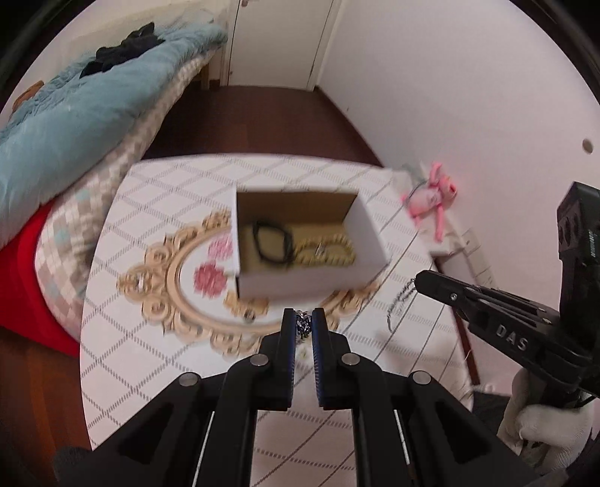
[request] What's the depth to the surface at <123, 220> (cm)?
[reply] The camera is 27.9 centimetres from the surface at <123, 220>.
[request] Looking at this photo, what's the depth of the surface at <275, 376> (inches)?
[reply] Roughly 2.6 inches.
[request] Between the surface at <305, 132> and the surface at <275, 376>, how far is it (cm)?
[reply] About 155.0 centimetres apart.
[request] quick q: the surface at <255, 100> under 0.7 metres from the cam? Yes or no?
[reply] no
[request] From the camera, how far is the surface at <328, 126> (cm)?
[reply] The camera is 149.6 centimetres from the surface at <328, 126>.
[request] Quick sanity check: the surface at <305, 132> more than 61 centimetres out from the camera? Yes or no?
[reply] yes
